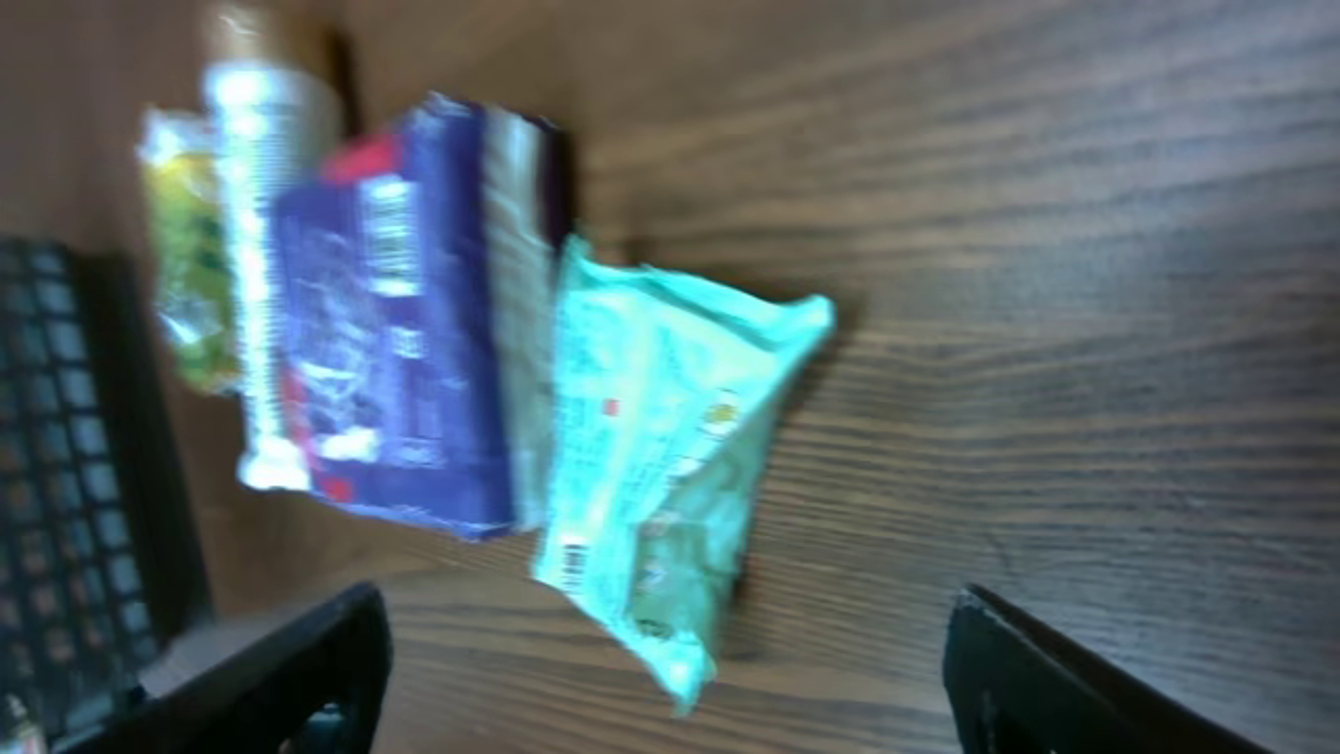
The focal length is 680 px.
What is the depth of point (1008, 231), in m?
0.15
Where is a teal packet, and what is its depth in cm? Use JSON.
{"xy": [681, 352], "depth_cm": 17.1}
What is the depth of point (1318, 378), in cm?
12.0
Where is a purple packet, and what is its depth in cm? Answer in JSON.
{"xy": [415, 233], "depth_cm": 19.0}
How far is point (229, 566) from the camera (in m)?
0.52
